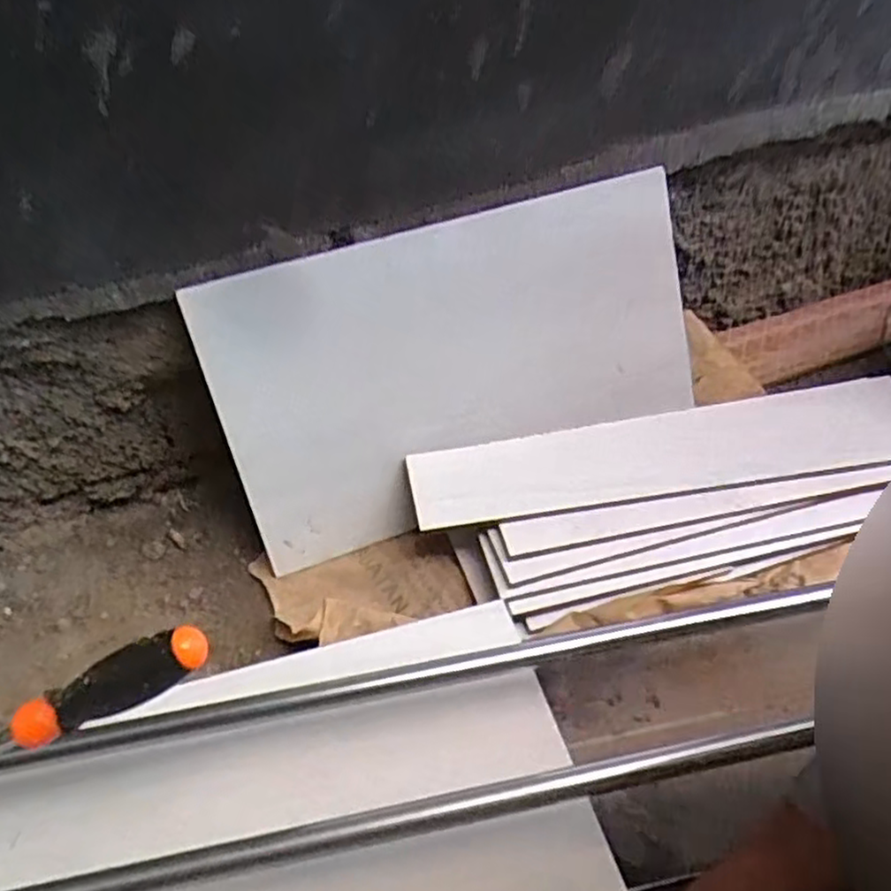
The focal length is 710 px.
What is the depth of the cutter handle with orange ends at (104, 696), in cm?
36.4
